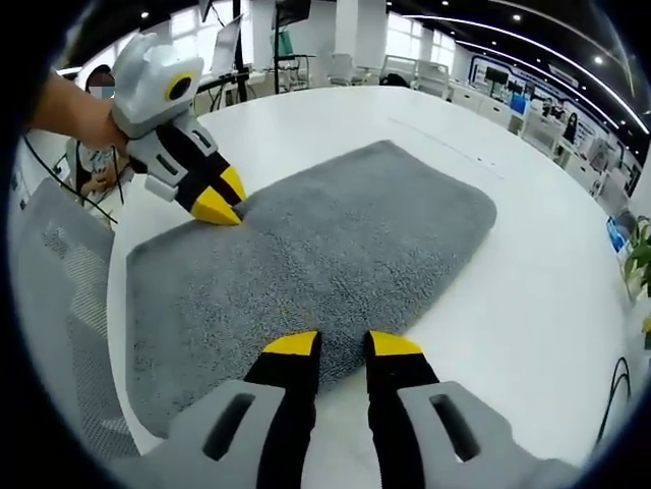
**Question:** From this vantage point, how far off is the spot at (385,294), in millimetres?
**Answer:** That's 138 mm.

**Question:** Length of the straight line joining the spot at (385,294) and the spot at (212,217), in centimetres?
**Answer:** roughly 16.0 cm

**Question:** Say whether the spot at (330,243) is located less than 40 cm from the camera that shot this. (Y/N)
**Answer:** Y.

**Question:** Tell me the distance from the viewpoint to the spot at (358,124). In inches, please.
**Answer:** I'd estimate 15.5 in.

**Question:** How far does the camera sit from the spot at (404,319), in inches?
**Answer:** Close to 5.1 in.

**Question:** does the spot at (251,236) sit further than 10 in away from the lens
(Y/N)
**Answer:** N.

